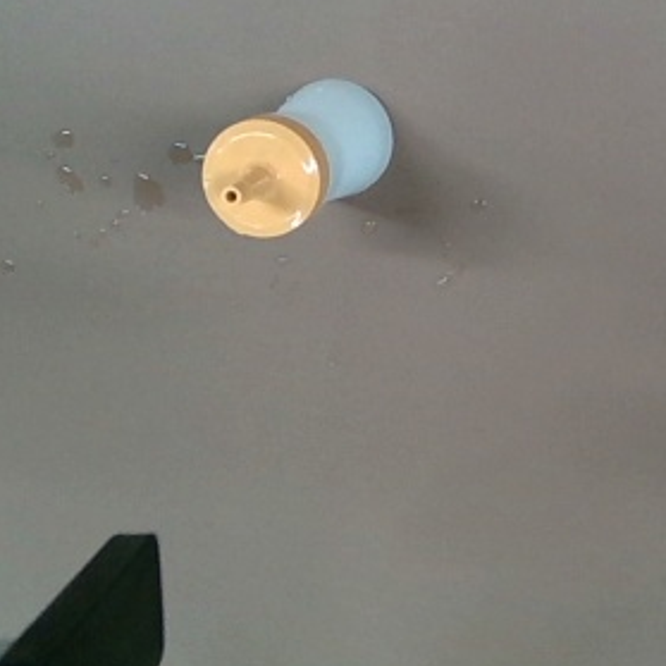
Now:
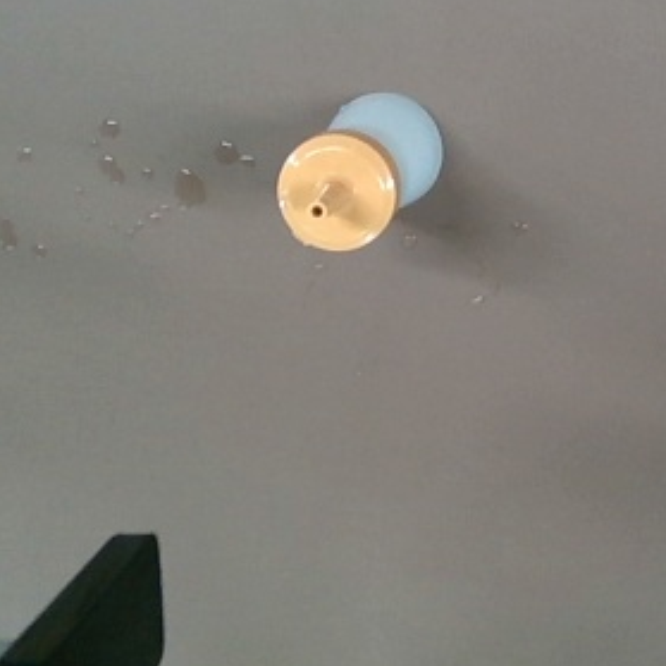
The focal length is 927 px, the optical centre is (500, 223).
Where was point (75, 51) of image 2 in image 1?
[22, 65]
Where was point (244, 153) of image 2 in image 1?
[196, 153]
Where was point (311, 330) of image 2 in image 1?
[281, 324]
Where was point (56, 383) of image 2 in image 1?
[36, 396]
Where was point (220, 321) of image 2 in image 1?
[191, 322]
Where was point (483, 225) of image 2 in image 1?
[441, 205]
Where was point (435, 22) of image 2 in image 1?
[374, 4]
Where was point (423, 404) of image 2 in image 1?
[399, 390]
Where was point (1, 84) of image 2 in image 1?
out of view
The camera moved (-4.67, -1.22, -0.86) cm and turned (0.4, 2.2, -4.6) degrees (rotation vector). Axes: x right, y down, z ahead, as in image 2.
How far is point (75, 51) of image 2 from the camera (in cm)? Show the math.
In image 1: (22, 65)
Lens distortion: small
Without the rotation = (22, 65) rotated by (-0.4, -2.2, 4.6) degrees = (-9, 28)
Parallax in x = -9 - 75 = -84 px
Pixels from centre = -9 - 500 = -509 px
Depth = (focal length * move right - pixels from centre * move ahead) / parallax = (927 * (-4.67) - (-509) * (-0.86)) / (-84) = (-4329.09 - 437.74) / (-84) = -4766.83 / (-84) = 56.7 cm
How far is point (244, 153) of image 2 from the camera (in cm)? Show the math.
In image 1: (196, 153)
Lens distortion: small
Without the rotation = (196, 153) rotated by (-0.4, -2.2, 4.6) degrees = (163, 133)
Parallax in x = 163 - 244 = -81 px
Pixels from centre = 163 - 500 = -337 px
Depth = (focal length * move right - pixels from centre * move ahead) / parallax = (927 * (-4.67) - (-337) * (-0.86)) / (-81) = (-4329.09 - 289.82) / (-81) = -4618.91 / (-81) = 57.0 cm
